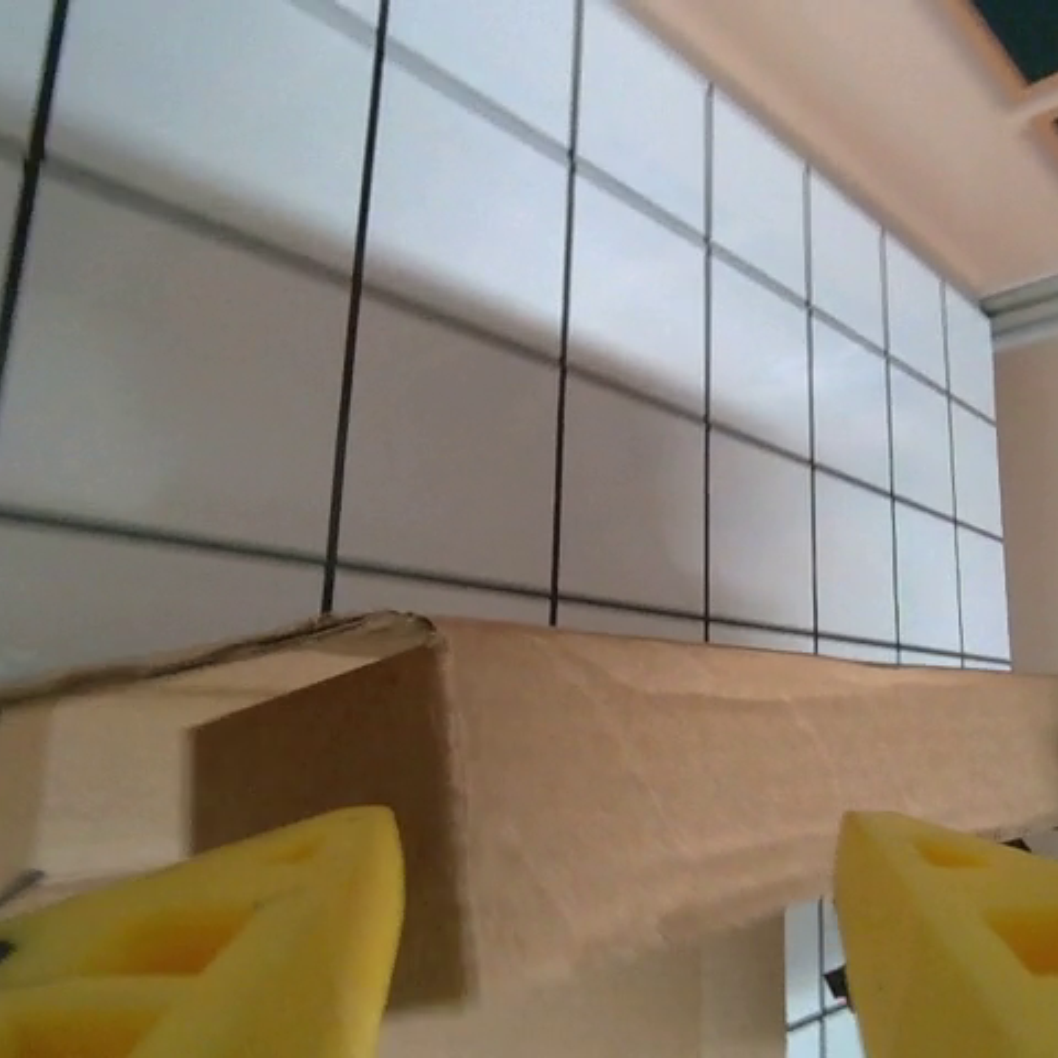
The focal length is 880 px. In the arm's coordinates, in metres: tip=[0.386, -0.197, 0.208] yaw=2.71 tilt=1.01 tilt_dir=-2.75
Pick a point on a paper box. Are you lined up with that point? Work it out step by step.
Paper box: at (741, 772)
Going straight down, the gripper lands at: (488, 833)
Offset right in the picture: about 0.056 m
Offset up in the picture: about 0.005 m
Picture right, in the arm's axes = (cos(yaw), sin(yaw)) = (cos(2.71), sin(2.71)) = (-0.908, 0.418)
Picture up, in the arm's axes = (-sin(yaw), cos(yaw)) = (-0.418, -0.908)
Move = offset right * picture right + offset up * picture up = 0.056 * (-0.908, 0.418) + 0.005 * (-0.418, -0.908) = (-0.053, 0.019) m
New position = tip + move = (0.386, -0.197) + (-0.053, 0.019) = (0.333, -0.178) m
Distance to move = sqrt((-0.053)^2 + 0.019^2) = 0.056 m
Lined up (within 0.02 m)? 0.056 >= 0.02, so no
